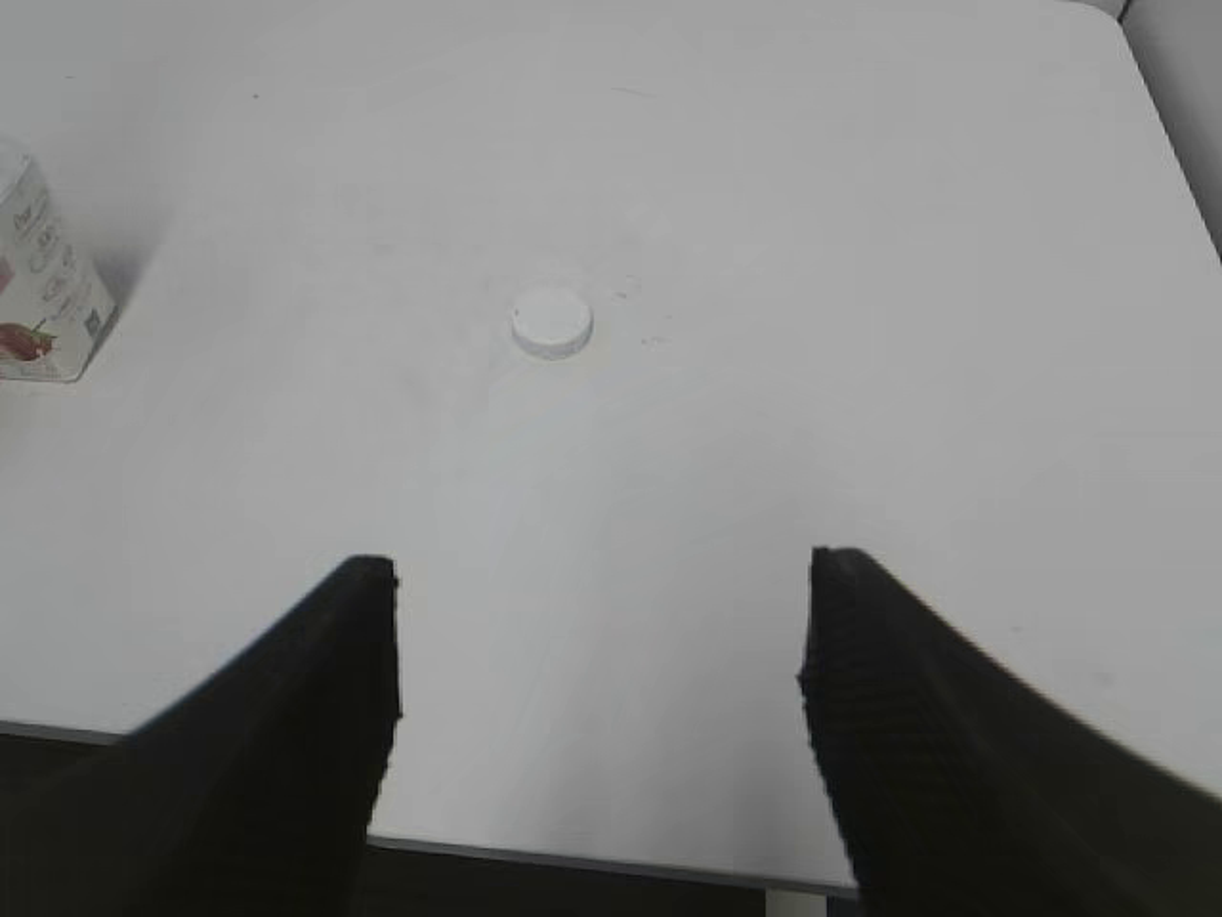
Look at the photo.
A grasp on the cap requires a jaw opening of about 4.1 centimeters.
Comparing the bottle and the cap, the more distant object is the cap.
The direct distance between the bottle at x=42, y=274 and the cap at x=550, y=321 works out to 21.8 centimeters.
